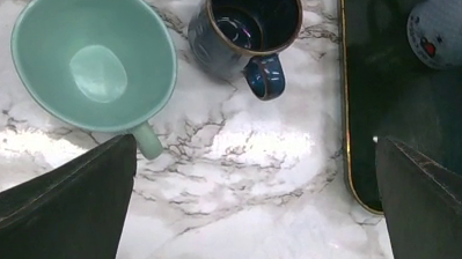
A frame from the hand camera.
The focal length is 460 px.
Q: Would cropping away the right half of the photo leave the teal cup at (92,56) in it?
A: Yes.
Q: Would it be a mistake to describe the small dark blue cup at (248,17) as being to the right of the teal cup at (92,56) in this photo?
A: No.
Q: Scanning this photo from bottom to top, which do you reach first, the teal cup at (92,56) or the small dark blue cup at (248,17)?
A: The teal cup.
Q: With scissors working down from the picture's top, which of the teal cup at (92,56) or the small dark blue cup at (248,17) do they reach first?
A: The small dark blue cup.
